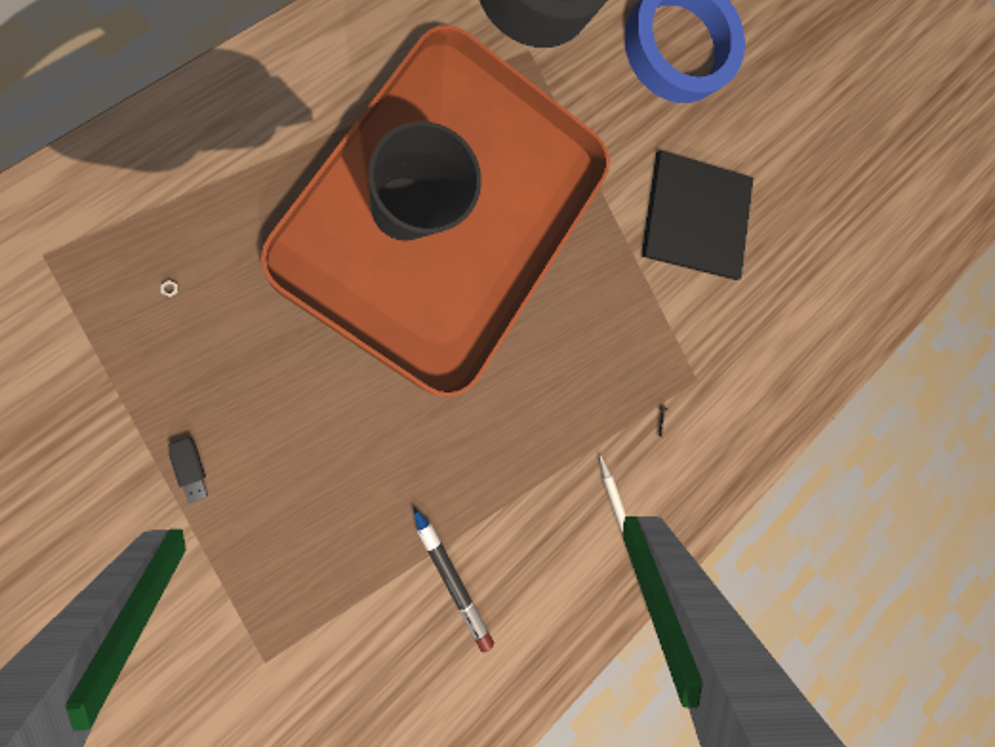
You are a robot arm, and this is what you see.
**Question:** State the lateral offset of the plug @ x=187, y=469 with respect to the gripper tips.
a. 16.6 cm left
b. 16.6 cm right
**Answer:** a

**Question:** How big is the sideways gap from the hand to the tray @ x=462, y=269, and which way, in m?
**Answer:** 0.015 m right

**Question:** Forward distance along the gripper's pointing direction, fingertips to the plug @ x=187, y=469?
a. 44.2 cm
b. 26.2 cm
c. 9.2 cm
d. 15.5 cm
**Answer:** b

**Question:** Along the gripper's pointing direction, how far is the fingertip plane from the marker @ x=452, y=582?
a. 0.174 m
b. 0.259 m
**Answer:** b

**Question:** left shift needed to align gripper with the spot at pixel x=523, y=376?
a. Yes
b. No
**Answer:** b

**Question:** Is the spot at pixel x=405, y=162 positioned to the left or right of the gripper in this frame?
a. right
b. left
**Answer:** b

